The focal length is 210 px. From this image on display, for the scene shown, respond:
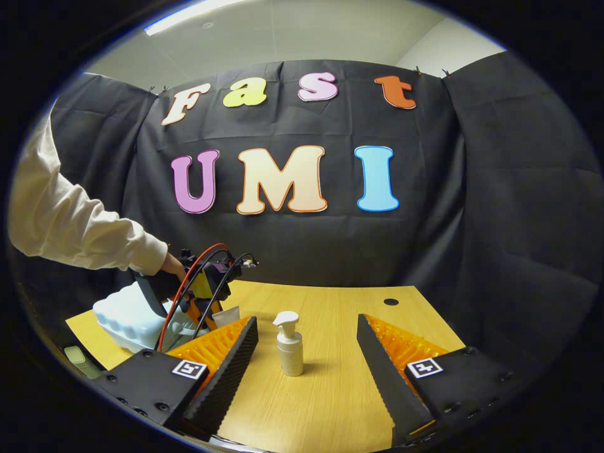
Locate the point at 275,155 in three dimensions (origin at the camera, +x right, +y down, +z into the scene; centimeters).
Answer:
(-11.6, -34.7, 80.7)

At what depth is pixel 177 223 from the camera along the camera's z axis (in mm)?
857

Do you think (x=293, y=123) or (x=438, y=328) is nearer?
(x=438, y=328)

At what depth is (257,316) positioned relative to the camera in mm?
564

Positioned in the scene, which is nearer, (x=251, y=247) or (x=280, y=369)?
(x=280, y=369)

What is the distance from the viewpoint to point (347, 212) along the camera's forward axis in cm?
75.8

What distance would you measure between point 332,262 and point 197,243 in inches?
24.69

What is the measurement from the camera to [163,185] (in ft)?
2.745

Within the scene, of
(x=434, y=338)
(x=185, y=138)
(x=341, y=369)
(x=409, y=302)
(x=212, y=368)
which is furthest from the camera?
(x=185, y=138)

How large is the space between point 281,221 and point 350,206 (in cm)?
28.0

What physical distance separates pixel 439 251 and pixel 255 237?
0.812 metres

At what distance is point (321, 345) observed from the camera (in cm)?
42.1

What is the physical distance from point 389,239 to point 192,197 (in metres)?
0.885

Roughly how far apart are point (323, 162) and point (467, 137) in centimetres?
74.6

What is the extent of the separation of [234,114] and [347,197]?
74.0cm

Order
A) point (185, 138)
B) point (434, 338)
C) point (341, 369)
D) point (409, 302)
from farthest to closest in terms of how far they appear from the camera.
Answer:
point (185, 138)
point (409, 302)
point (434, 338)
point (341, 369)

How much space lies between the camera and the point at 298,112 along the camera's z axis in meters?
0.815

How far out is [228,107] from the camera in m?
0.840

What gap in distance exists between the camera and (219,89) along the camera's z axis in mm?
833

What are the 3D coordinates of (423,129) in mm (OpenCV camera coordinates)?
(557, -519, 713)

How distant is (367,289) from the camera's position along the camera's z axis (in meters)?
0.728

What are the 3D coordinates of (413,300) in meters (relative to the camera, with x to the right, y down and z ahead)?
(0.397, 0.298, 0.593)

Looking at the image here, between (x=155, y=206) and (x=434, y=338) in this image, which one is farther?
(x=155, y=206)
